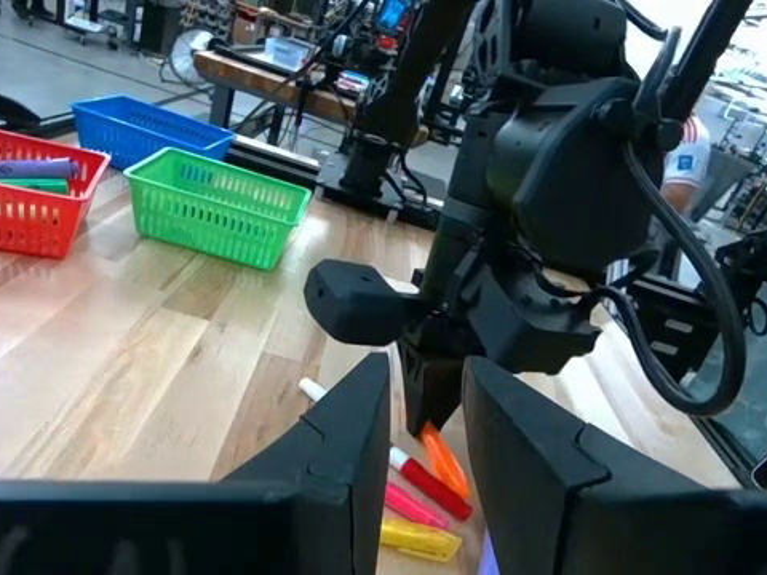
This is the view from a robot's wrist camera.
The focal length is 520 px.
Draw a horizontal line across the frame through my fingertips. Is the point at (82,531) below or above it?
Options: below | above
below
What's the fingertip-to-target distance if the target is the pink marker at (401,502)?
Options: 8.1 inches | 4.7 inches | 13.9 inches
8.1 inches
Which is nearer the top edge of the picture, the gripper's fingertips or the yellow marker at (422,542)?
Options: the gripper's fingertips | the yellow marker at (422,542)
the gripper's fingertips
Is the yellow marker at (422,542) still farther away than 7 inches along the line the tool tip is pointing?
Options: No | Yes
No
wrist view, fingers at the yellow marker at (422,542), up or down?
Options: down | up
down
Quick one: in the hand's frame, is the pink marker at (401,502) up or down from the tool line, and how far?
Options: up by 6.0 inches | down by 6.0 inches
down by 6.0 inches
